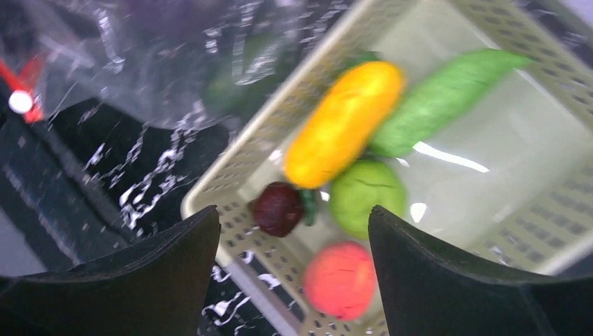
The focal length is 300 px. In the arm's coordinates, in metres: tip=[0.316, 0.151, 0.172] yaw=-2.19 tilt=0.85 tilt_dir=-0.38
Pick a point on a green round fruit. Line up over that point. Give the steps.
Green round fruit: at (367, 187)
Going straight down, the gripper lands at: (326, 186)
Offset right in the picture ≈ 0.033 m
Offset up in the picture ≈ 0.002 m
Picture right, in the arm's axes = (cos(yaw), sin(yaw)) = (cos(-2.19), sin(-2.19)) = (-0.580, -0.814)
Picture up, in the arm's axes = (-sin(yaw), cos(yaw)) = (0.814, -0.580)
Move = offset right × picture right + offset up × picture up = 0.033 × (-0.580, -0.814) + 0.002 × (0.814, -0.580) = (-0.018, -0.028) m
Target = tip + move = (0.316, 0.151) + (-0.018, -0.028) = (0.298, 0.123) m
Distance to move = √((-0.018)² + (-0.028)²) = 0.033 m
Lined up before moving (within 0.02 m)? 0.033 ≥ 0.02, so no
